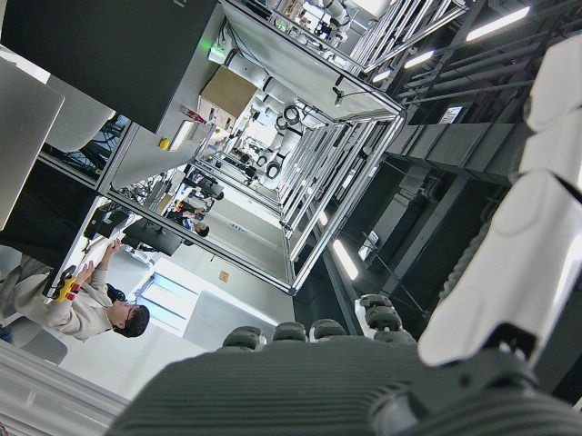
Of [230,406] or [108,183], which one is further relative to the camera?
[108,183]

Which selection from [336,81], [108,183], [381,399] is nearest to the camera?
[381,399]

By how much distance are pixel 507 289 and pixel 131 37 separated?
75.5cm

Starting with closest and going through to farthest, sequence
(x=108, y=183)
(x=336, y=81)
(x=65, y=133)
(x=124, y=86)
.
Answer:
1. (x=124, y=86)
2. (x=65, y=133)
3. (x=108, y=183)
4. (x=336, y=81)

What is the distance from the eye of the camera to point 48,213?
2243 mm

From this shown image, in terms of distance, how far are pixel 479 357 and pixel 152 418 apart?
0.072m

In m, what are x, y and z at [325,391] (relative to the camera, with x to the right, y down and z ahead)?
(0.007, 0.038, 0.093)

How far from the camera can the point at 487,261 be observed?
101 millimetres

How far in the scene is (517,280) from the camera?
0.306 ft

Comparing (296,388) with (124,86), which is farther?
(124,86)

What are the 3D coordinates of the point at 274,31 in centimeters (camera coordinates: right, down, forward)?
(-9.0, -95.3, 211.2)

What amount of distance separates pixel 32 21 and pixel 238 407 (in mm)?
852

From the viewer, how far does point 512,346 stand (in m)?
0.091

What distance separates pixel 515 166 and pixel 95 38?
0.771 m

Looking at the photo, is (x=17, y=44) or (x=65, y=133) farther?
(x=65, y=133)

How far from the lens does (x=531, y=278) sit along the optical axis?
0.093 metres

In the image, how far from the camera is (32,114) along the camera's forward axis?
0.826 metres

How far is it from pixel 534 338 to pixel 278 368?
0.188 ft

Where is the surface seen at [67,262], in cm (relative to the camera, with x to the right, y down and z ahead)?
(-122.1, 22.3, 228.9)

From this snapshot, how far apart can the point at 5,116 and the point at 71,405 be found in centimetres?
60.1

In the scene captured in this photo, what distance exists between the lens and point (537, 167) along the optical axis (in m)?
0.107

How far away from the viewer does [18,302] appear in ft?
8.353

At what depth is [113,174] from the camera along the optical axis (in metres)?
2.154
